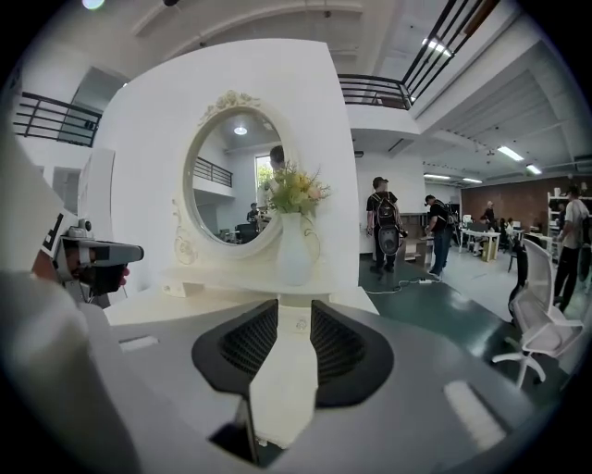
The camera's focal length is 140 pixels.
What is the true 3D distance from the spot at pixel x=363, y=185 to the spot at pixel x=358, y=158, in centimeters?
It's about 68 cm.
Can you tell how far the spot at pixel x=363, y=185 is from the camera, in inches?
That's 124 in.
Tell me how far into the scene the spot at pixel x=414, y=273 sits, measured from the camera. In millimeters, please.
Looks like 2366 mm.
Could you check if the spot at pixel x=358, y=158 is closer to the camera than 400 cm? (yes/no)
Yes
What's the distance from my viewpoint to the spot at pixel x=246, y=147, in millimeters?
That's 535 mm.
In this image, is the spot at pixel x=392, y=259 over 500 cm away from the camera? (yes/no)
No
